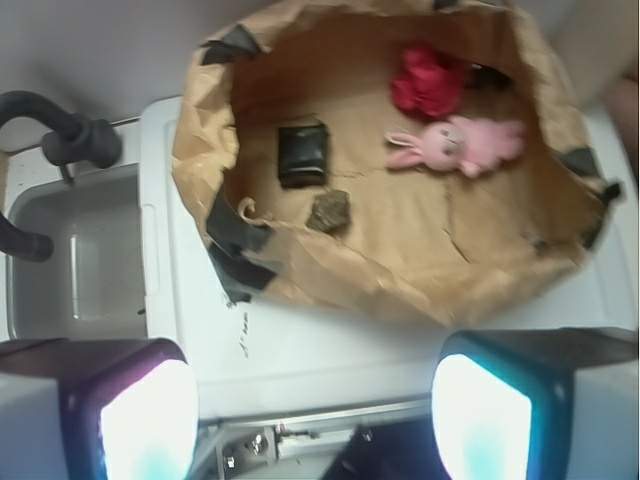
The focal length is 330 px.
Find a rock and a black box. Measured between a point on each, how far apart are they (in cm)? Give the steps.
Rock: pixel (328, 210), depth: about 25.6 cm
Black box: pixel (303, 154), depth: about 27.1 cm
Difference in the image plane: about 5.1 cm
Depth difference = 27.1 - 25.6 = 1.5 cm
Total distance = sqrt(difference in the image plane^2 + depth difference^2) = sqrt(5.1^2 + 1.5^2) = 5.3 cm
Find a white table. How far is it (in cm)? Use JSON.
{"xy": [330, 344], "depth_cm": 26.8}
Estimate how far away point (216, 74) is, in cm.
18.8
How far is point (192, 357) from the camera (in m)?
0.279
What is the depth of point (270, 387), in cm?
26.8
